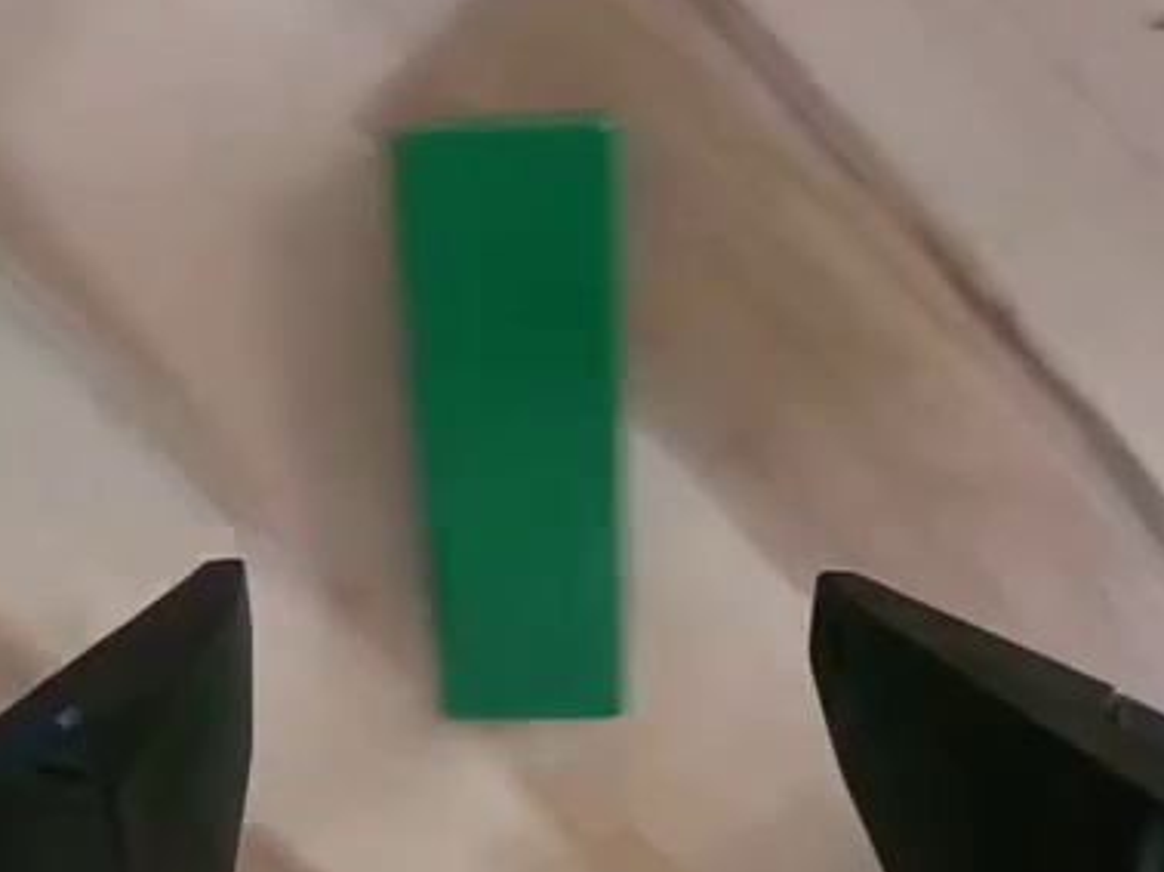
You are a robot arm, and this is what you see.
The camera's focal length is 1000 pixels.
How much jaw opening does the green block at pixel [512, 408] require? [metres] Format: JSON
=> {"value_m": 0.027}
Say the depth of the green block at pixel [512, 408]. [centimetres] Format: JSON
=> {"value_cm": 12.5}
